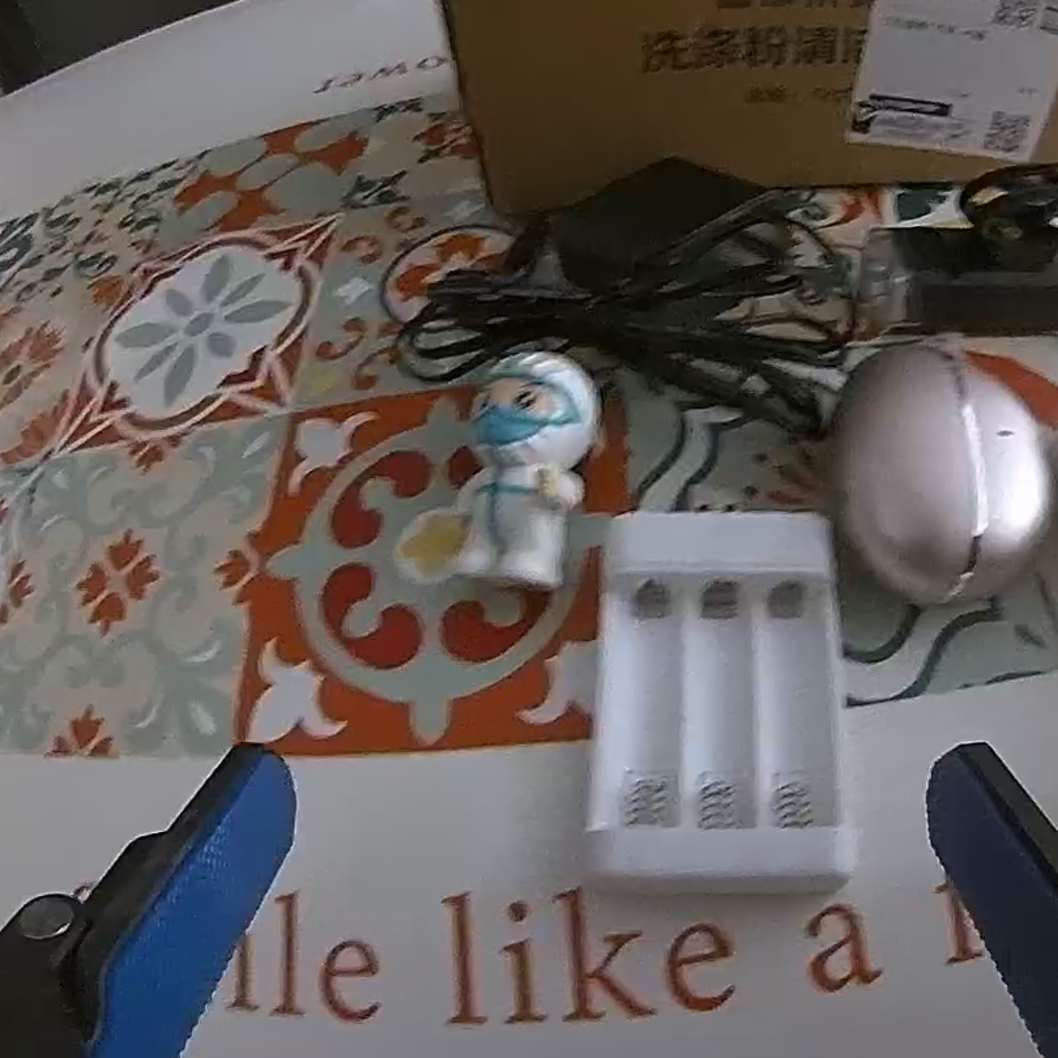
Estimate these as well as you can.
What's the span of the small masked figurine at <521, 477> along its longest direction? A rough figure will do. 5 centimetres
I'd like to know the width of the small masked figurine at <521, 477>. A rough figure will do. 2 centimetres
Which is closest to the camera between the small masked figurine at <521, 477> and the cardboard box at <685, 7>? the small masked figurine
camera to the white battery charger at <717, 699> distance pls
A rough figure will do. 15 centimetres
